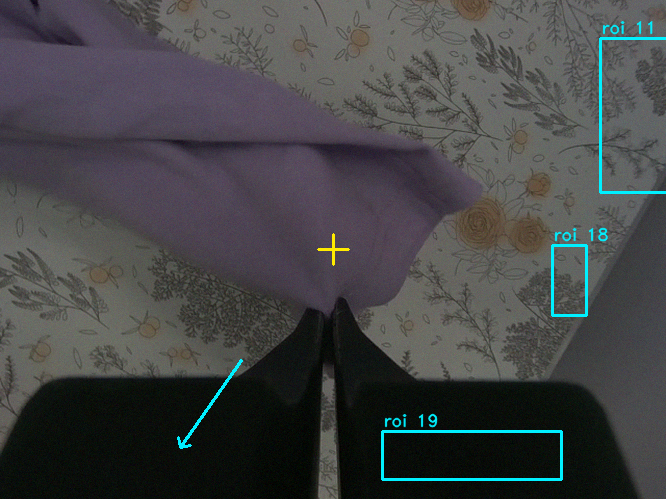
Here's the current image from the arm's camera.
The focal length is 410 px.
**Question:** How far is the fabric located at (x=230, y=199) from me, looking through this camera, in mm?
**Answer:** approx. 162 mm

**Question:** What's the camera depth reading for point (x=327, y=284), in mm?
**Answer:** approx. 156 mm

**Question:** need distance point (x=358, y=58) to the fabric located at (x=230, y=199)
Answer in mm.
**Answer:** approx. 174 mm

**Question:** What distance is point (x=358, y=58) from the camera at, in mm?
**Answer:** approx. 281 mm

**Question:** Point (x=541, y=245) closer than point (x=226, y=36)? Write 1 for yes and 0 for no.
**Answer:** 0

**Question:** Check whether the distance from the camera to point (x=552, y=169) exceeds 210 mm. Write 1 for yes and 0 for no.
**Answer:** 1

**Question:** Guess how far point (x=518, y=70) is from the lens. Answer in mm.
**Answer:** approx. 300 mm

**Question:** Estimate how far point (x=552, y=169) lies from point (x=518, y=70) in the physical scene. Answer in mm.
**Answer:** approx. 78 mm

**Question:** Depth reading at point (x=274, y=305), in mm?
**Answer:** approx. 283 mm

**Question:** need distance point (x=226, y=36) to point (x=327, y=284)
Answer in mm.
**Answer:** approx. 202 mm

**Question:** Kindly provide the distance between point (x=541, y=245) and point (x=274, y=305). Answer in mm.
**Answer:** approx. 207 mm

